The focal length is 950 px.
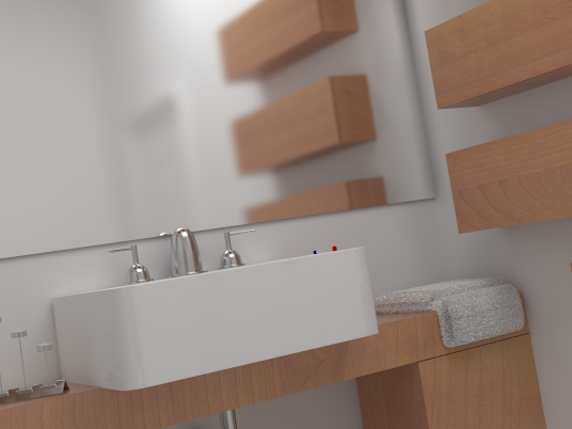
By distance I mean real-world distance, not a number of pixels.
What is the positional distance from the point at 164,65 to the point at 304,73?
459 mm

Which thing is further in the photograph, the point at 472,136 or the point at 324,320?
the point at 472,136

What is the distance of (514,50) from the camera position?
249 cm

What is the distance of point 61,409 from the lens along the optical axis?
7.19ft

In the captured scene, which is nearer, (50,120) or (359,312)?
(359,312)

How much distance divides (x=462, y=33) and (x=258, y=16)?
2.13 feet

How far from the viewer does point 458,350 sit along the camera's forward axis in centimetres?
270

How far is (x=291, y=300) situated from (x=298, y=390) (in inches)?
12.3

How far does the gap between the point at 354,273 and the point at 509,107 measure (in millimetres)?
804

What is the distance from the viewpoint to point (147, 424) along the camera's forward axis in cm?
228

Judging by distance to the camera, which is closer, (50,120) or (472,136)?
(50,120)

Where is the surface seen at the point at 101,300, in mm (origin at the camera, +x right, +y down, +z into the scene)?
(-403, 187, 2168)

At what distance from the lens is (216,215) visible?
2.79 meters

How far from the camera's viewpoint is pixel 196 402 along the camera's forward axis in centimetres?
234

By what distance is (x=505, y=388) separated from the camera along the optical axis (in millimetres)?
2762

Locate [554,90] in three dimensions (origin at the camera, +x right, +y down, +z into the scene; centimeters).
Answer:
(76, -35, 260)

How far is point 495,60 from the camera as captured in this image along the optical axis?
101 inches

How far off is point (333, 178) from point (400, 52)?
523 mm

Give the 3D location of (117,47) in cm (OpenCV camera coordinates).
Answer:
(-47, -47, 271)

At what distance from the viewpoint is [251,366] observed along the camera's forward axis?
94.8 inches

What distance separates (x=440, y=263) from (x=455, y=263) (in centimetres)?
6

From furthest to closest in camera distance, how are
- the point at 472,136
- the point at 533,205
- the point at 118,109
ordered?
the point at 472,136
the point at 118,109
the point at 533,205

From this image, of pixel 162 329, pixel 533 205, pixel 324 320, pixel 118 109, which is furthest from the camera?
pixel 118 109
